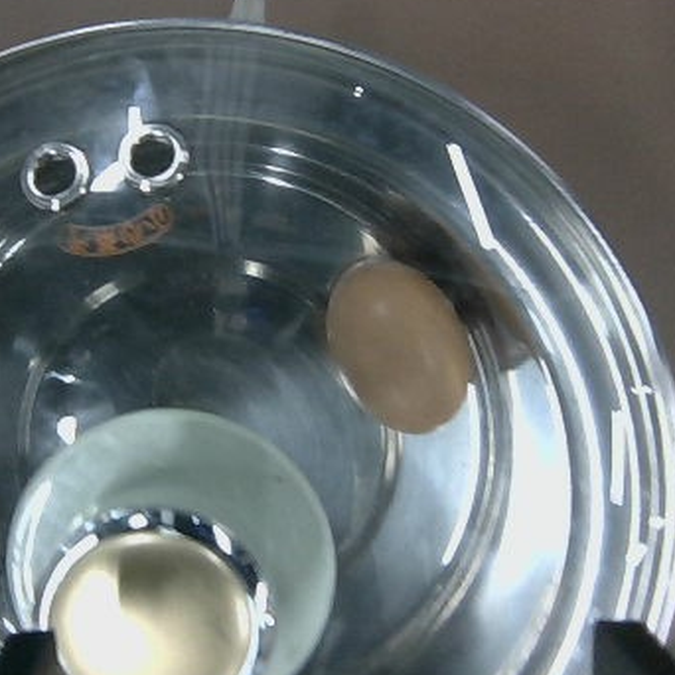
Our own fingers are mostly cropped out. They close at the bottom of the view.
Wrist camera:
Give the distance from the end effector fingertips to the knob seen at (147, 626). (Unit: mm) approx. 34 mm
